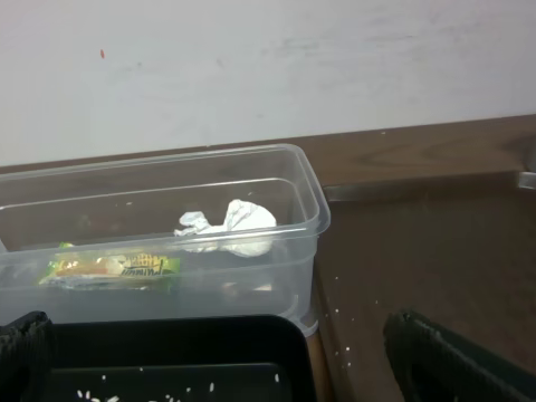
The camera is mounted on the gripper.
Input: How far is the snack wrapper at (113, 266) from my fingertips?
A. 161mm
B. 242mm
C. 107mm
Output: A
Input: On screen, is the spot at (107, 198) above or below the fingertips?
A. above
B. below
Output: A
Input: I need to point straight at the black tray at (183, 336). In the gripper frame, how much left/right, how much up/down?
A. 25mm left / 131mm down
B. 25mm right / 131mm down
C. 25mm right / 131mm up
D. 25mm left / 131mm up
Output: A
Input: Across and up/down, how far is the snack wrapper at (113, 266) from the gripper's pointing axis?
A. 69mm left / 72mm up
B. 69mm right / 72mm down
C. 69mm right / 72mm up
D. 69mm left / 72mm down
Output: D
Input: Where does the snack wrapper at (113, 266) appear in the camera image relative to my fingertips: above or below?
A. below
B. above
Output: B
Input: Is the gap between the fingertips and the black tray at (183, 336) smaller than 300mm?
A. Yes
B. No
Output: A
